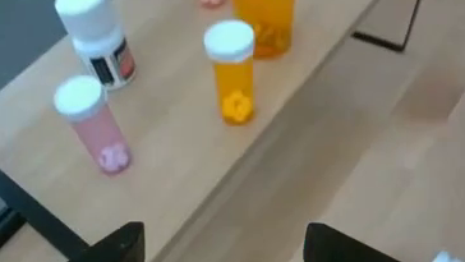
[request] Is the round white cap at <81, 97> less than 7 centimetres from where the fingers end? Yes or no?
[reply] no
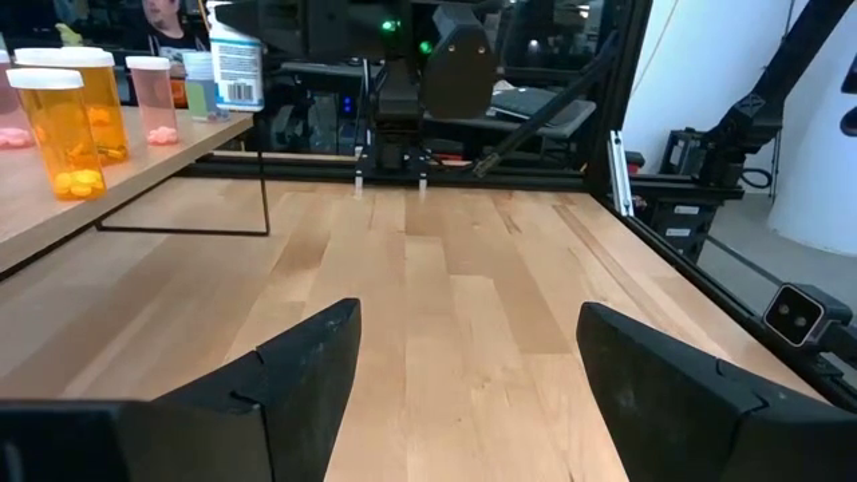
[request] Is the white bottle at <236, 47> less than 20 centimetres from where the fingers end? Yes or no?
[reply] no
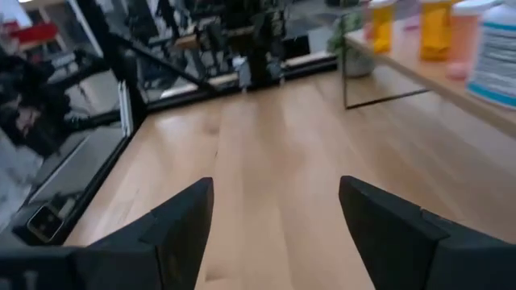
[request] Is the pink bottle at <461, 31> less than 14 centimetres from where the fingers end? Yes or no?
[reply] no
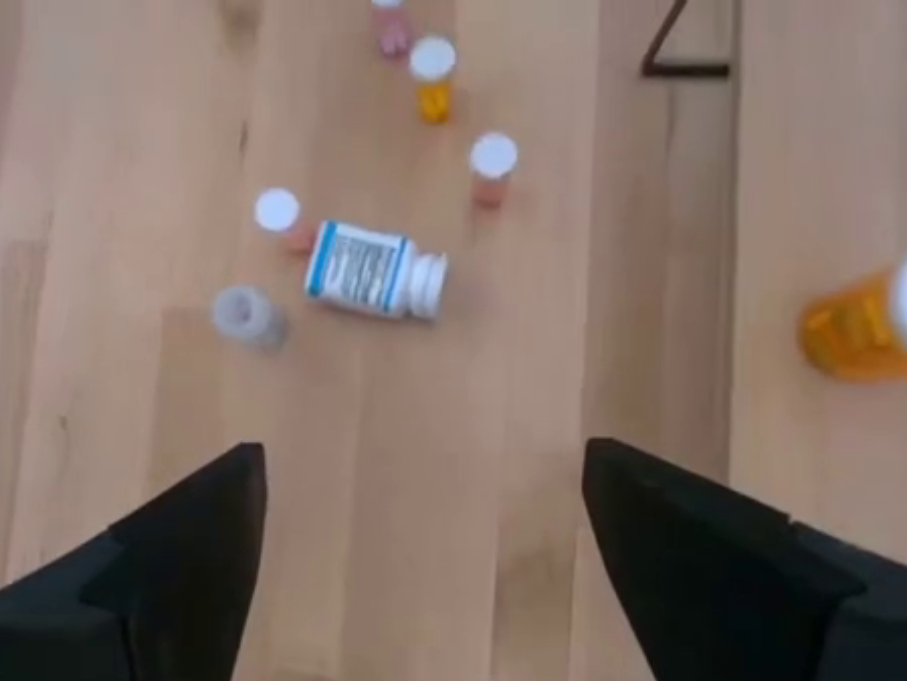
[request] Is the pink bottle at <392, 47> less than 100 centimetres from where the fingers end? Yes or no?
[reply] yes
